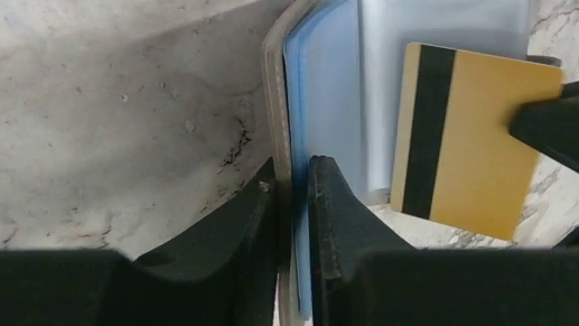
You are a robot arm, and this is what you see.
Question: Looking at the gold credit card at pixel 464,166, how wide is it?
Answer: 52 millimetres.

